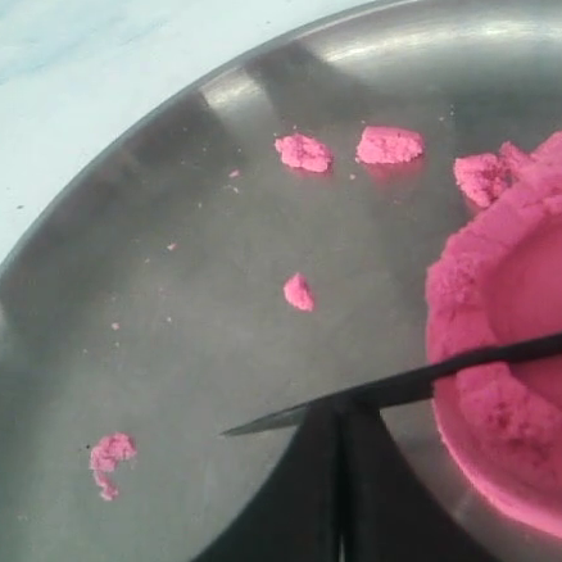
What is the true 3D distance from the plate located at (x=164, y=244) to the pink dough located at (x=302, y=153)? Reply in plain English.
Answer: The direct distance between the plate located at (x=164, y=244) and the pink dough located at (x=302, y=153) works out to 42 mm.
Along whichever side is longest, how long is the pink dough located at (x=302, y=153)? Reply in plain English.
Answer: A ruler laid along the pink dough located at (x=302, y=153) would read about 16 mm.
